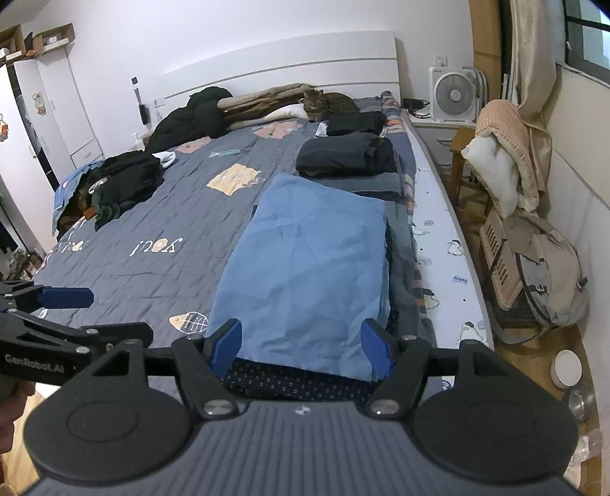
**Question:** The grey quilt @ 160,229 — depth? Roughly is fine.
**Answer:** 808 mm

**Question:** Please report the distance between the lens and the white fan @ 454,94. Roughly is fine.
**Answer:** 1268 mm

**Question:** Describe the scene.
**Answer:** A bedroom is seen from behind a black gripper with blue fingertips. A large bed with a white headboard holds folded and loosely piled clothes, including a blue cloth laid flat near the front. To the right are a small fan, a backpack and bowls on the floor.

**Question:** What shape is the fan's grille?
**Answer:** The fan's grille is round.

**Question:** Does the point at 516,248 appear deeper in the image than the point at 222,20? Reply YES or NO.
**Answer:** NO

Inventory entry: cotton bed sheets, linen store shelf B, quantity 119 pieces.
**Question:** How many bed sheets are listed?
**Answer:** 119 pieces

**Question:** Now find how far the grey quilt @ 160,229 is from the white fan @ 454,94. Roughly is fine.
**Answer:** 1620 mm

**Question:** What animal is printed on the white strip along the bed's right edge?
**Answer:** Penguins

